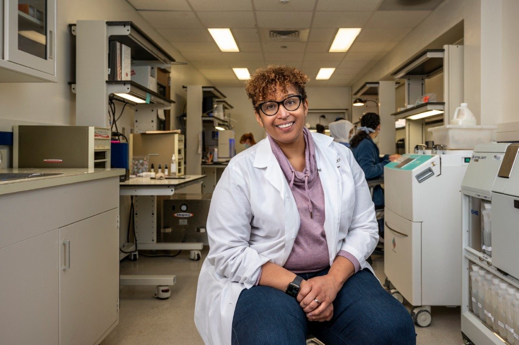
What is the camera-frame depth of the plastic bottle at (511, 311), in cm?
168.1
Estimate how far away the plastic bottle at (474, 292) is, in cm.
199.8
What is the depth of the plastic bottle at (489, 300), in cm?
186.4
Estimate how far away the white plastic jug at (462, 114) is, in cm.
257.0
